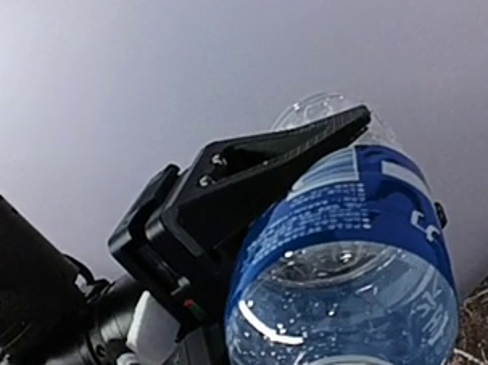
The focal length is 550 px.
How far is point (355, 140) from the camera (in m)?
0.194
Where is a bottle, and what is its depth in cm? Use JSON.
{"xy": [342, 314], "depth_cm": 12.4}
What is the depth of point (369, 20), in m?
0.631
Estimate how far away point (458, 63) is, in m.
0.663
